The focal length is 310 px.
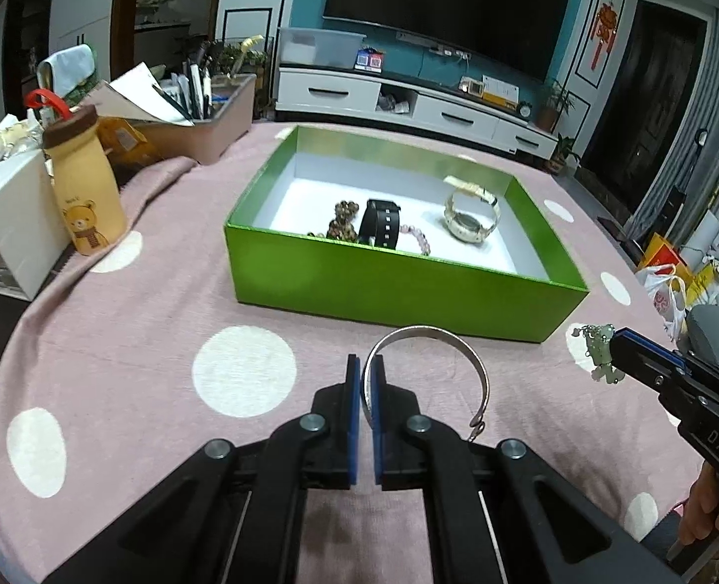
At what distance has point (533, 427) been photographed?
0.192 meters

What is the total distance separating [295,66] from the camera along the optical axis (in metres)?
1.362

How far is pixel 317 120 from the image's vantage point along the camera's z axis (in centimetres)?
166.7

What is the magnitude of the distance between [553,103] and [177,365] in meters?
2.742

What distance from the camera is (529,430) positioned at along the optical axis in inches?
7.49

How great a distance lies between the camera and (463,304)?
21.1 centimetres

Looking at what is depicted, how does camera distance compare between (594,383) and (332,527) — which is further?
(594,383)

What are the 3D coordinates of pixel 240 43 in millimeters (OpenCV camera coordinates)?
(-728, -1501, 1288)

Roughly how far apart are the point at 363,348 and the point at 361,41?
1.779m

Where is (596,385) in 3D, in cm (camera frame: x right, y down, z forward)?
(23.4, 9.5, 22.5)

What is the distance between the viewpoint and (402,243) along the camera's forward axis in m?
0.305

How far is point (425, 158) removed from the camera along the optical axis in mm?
327

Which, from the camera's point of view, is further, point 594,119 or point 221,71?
point 594,119

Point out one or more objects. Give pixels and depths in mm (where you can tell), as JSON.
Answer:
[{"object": "green box", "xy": [403, 284], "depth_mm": 197}, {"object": "pink bin", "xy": [214, 120], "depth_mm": 319}, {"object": "yellow bear bottle", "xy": [87, 189]}, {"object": "brown bead bracelet", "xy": [341, 221]}, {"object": "white box", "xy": [13, 229]}, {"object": "silver bangle", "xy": [430, 368]}]

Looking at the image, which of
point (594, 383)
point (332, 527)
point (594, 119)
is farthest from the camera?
point (594, 119)

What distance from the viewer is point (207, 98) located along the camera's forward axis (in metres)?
0.321

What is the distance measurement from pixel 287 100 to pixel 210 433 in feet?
6.089

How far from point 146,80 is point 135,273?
0.329 metres
